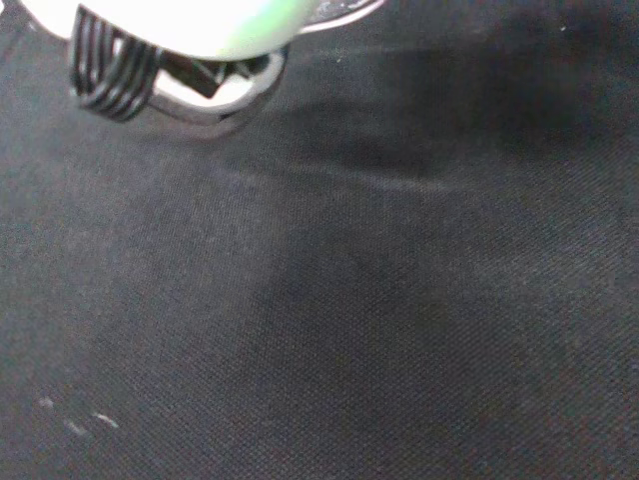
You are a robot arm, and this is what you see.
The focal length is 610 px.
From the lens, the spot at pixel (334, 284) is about 127 mm away.
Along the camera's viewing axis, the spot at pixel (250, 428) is 114 mm out.
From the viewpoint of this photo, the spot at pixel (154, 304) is 136 mm away.
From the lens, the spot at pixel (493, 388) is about 107 mm away.
